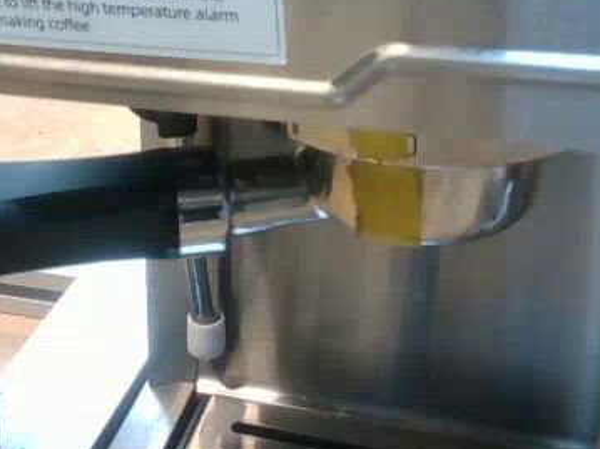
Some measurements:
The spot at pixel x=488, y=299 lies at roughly 12.5 in from the camera.
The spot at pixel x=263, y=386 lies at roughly 14.2 in from the camera.
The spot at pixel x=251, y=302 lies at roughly 13.5 in from the camera.
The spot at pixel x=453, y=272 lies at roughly 12.5 in from the camera.
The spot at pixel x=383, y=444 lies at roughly 13.5 in from the camera.
